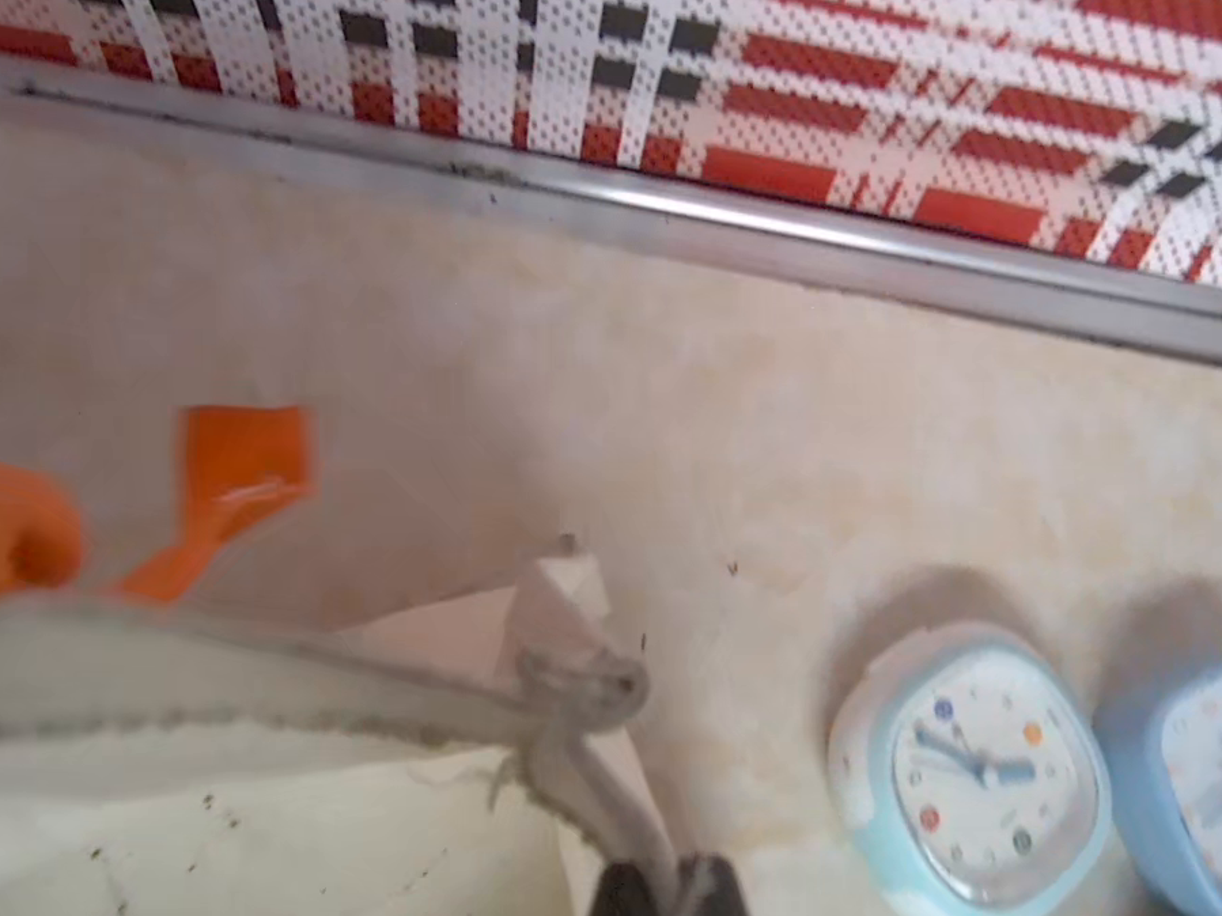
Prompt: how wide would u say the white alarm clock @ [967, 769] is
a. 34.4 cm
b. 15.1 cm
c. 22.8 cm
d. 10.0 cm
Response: d. 10.0 cm

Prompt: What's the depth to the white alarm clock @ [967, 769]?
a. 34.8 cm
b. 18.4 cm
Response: a. 34.8 cm

